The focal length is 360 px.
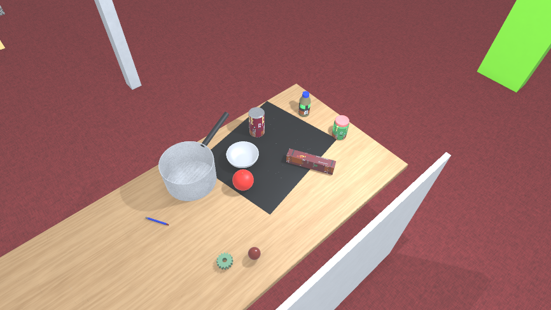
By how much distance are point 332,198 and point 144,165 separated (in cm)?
140.9

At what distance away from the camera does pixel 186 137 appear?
8.097 feet

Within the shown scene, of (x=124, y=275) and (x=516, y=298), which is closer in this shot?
(x=124, y=275)

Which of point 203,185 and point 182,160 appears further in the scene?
point 182,160

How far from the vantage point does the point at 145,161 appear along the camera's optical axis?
2.332 m

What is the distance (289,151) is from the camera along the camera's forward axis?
1.457 meters

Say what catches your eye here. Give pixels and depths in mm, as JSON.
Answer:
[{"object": "bowl", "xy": [242, 154], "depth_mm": 1497}, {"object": "ball", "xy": [254, 253], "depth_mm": 1189}, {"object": "gear", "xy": [224, 264], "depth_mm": 1189}, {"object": "box", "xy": [310, 161], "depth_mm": 1426}]

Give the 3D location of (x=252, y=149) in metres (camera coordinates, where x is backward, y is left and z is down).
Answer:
(-1.494, 0.095, -0.024)

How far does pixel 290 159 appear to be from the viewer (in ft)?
4.779

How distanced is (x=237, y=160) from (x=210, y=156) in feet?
0.426

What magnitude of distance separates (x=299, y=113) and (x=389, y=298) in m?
1.030

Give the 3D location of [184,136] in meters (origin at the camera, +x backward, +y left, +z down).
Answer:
(-2.471, 0.620, -0.126)

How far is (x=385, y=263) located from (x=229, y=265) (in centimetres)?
106.4

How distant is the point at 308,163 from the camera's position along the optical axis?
56.72 inches

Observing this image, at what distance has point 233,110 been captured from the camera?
2638mm

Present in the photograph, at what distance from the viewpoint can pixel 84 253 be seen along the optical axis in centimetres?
122.3

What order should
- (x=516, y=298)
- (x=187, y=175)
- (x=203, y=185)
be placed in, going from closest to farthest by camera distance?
(x=203, y=185) → (x=187, y=175) → (x=516, y=298)

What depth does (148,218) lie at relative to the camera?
1302 mm
